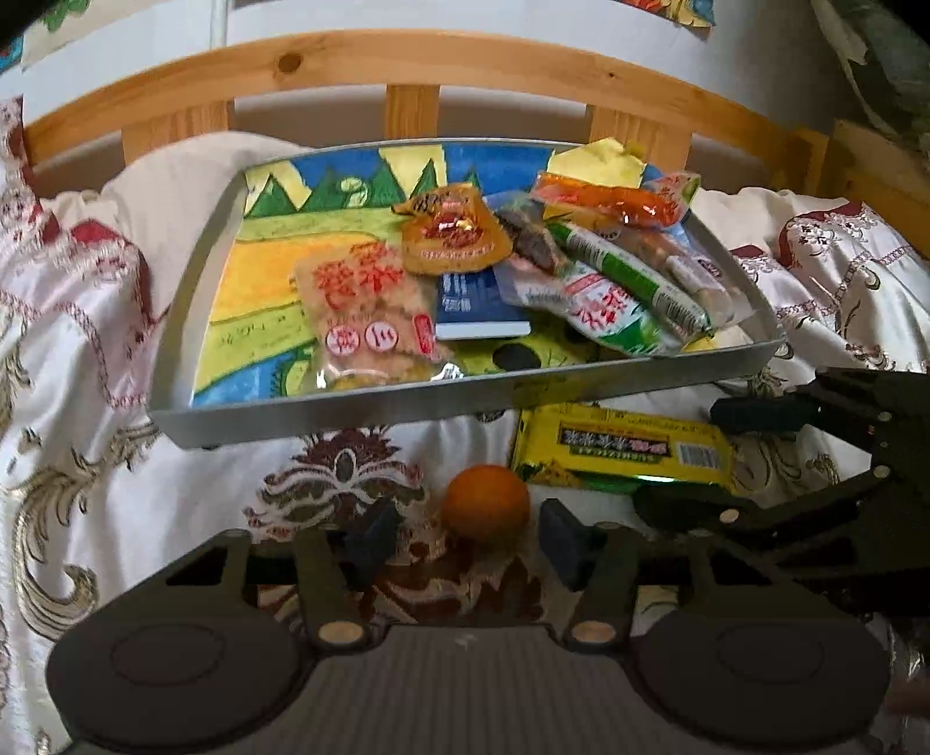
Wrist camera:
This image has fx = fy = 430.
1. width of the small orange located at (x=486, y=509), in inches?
1.4 in
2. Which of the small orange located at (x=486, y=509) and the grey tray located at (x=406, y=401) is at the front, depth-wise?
the small orange
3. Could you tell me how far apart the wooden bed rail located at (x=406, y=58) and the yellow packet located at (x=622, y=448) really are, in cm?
34.4 cm
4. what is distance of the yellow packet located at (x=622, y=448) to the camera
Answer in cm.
18.6 cm
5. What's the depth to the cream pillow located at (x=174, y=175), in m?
0.254 m
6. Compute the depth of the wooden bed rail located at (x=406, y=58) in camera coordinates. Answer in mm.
272 mm
